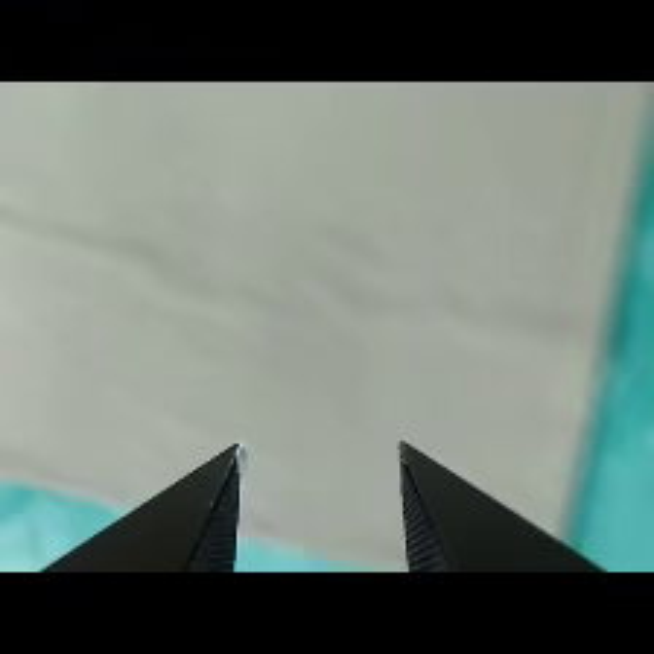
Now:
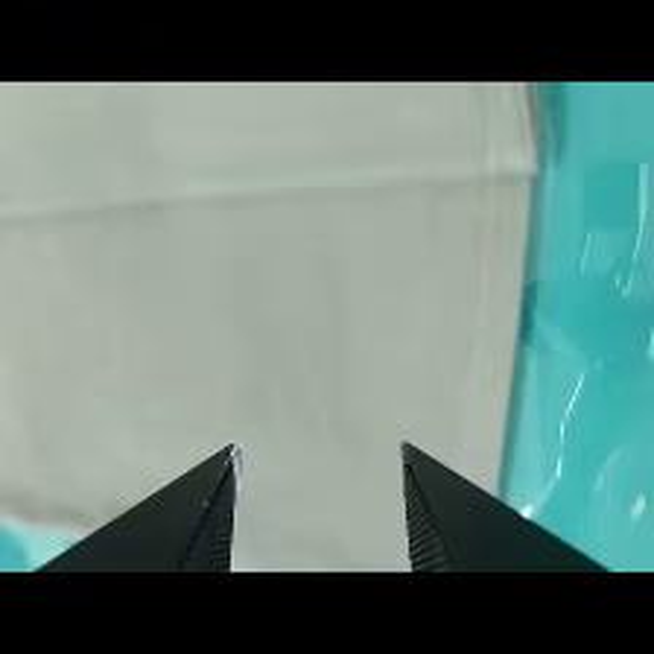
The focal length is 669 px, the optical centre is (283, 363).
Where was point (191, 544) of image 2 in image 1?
on the gripper
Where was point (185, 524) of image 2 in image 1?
on the gripper
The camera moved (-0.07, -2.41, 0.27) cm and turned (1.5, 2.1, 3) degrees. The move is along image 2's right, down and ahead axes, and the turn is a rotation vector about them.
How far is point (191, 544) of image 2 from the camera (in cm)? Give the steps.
In image 1: it moves with the camera, so can't triangulate
Depth by eye ≈ 12.5 cm
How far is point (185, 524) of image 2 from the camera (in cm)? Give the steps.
In image 1: it moves with the camera, so can't triangulate
Depth by eye ≈ 12.3 cm
